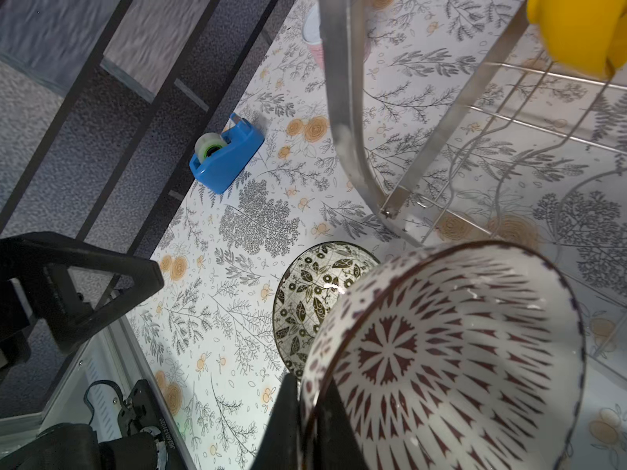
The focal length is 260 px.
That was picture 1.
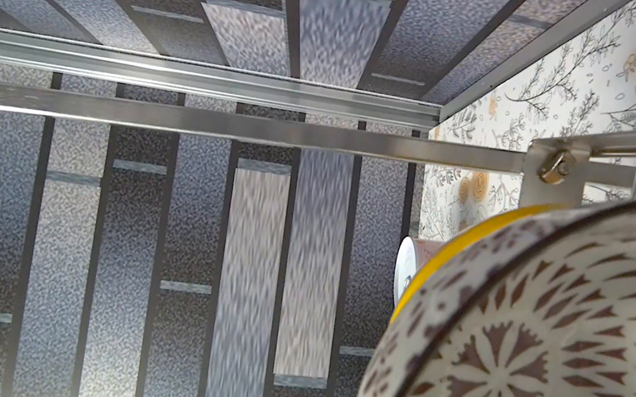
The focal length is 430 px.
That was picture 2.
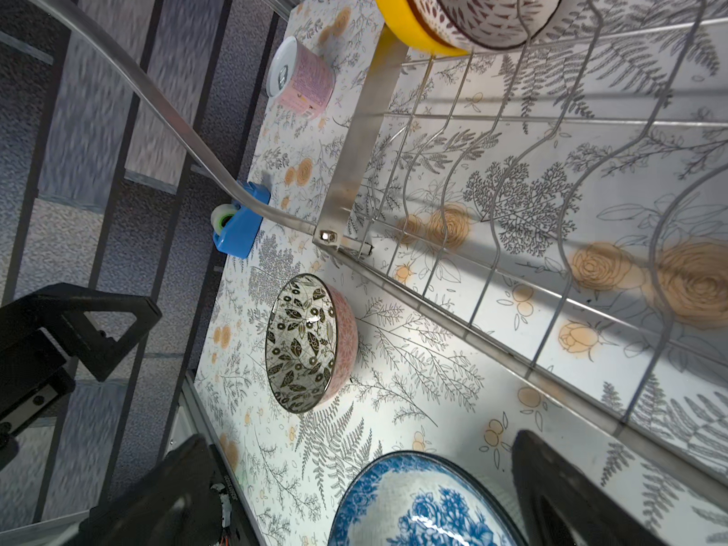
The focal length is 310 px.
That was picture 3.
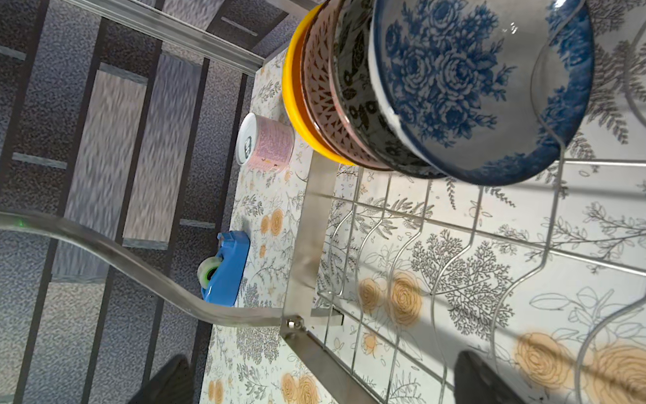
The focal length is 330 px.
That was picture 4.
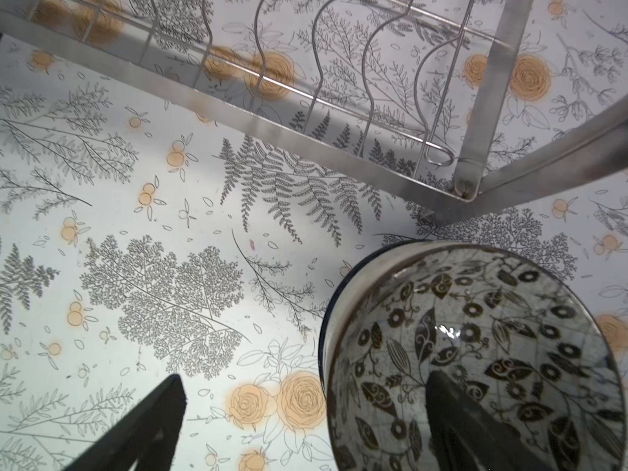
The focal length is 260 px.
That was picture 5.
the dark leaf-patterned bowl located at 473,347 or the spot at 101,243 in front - the dark leaf-patterned bowl located at 473,347
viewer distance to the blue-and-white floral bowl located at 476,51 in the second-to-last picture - 19 cm
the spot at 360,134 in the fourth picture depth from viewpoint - 17 cm
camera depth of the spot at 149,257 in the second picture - 64 cm
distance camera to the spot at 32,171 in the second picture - 64 cm
